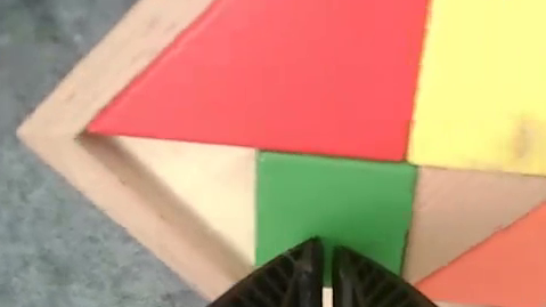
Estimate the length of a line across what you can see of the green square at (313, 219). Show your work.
Physical size ≈ 3.5 cm
Edges: (255, 215), (409, 227)
Apparent size = √((409 - 255)² + (227 - 215)²) = 154 px
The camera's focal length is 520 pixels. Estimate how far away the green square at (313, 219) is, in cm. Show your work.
Depth = focal length × physical size / apparent size = 520 × 3.5 / 154 = 11.8 cm
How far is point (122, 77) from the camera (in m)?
0.105
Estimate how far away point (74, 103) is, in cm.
10.7
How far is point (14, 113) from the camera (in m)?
0.117
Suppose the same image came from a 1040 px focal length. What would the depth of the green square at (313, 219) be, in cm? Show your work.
Depth = focal length × physical size / apparent size = 1040 × 3.5 / 154 = 23.6 cm
